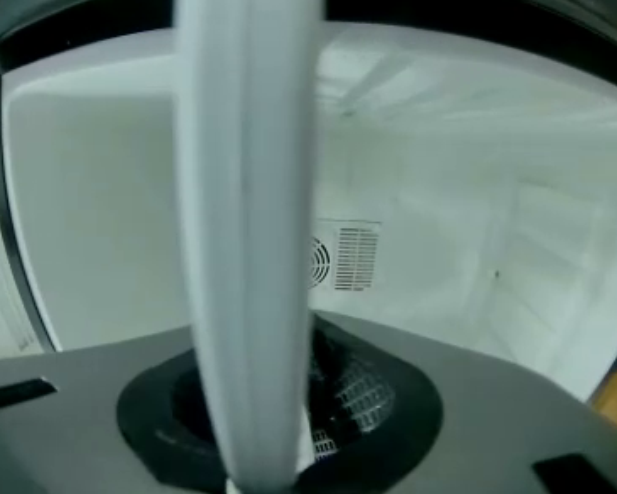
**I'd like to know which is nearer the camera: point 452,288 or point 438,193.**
point 438,193

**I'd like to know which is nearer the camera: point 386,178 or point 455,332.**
point 386,178

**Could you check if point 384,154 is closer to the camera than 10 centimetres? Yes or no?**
No

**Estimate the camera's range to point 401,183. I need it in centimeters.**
28.1

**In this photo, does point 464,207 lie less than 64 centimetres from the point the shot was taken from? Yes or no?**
Yes

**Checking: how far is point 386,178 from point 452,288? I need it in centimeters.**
18.1

